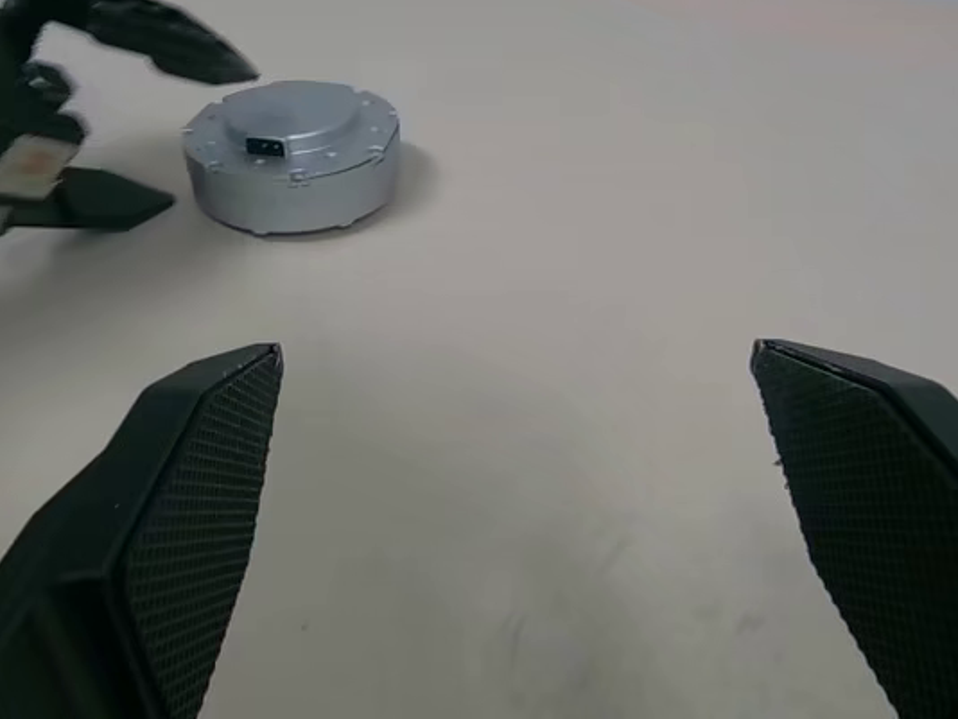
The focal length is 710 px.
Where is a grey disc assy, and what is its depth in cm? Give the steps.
Position in the image: (295, 155)
Edge pixels: (188, 162), (397, 151)
Apparent size = √((397 - 188)² + (162 - 151)²) = 209 px
Actual size ≈ 8.3 cm
Depth = focal length · actual size / apparent size = 710 · 8.3 / 209 = 28.2 cm
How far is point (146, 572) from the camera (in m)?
0.061
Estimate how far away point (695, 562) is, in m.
0.173
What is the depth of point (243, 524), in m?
0.085
